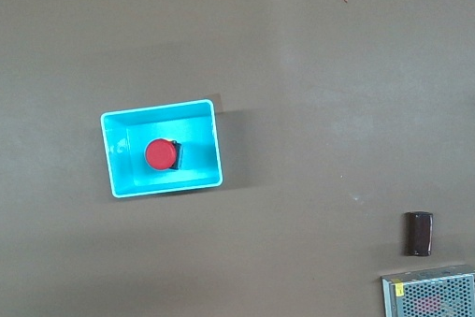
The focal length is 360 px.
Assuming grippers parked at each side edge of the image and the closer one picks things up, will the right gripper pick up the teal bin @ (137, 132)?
no
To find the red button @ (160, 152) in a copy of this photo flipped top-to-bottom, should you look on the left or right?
left
